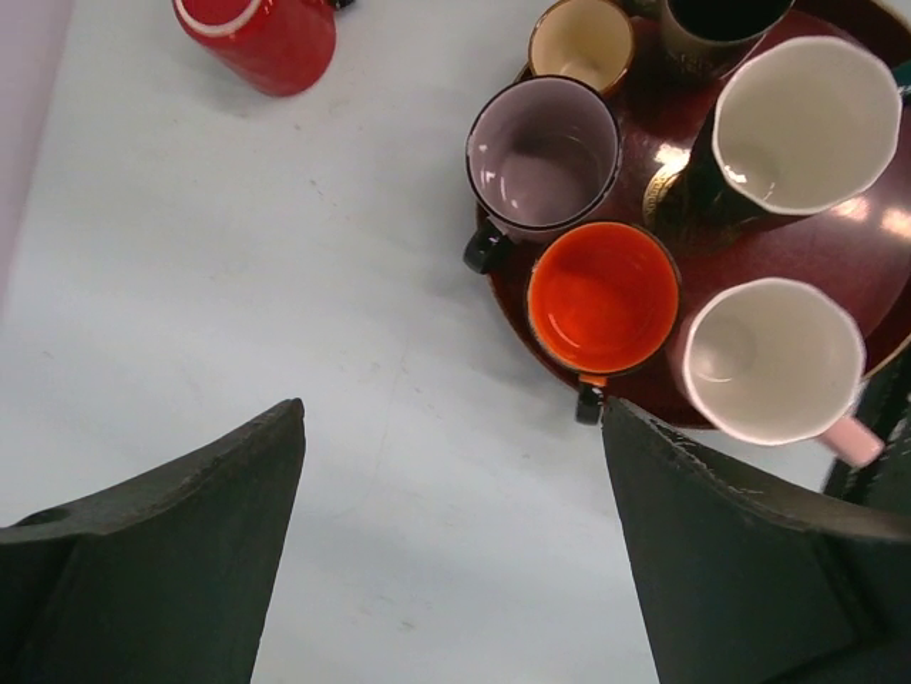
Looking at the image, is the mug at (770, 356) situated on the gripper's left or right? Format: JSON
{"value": "right"}
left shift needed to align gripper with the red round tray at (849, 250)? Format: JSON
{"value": false}
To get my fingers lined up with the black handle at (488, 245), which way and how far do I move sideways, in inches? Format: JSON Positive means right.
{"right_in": 0.8}
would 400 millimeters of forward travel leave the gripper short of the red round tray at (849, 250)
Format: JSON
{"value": false}
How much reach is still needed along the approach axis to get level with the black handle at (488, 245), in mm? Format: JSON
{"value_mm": 181}
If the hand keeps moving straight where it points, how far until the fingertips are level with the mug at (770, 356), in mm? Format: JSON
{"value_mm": 115}
